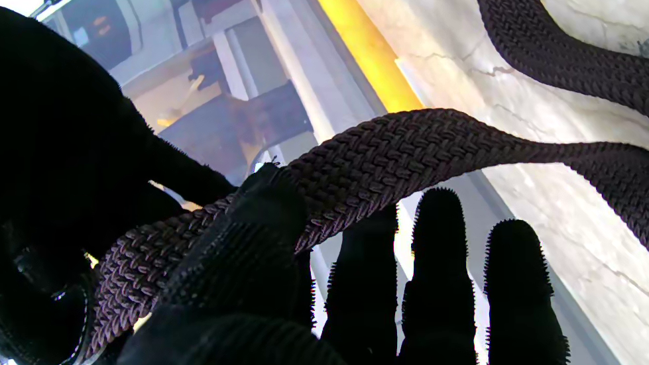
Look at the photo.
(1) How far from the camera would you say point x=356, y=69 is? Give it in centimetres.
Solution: ~59.8cm
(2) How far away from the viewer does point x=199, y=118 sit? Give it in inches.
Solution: ~25.3in
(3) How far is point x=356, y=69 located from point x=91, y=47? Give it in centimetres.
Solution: ~62.1cm
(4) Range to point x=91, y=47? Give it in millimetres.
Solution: ~841mm
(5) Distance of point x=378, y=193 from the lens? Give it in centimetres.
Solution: ~11.4cm
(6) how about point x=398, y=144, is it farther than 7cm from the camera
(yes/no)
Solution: yes
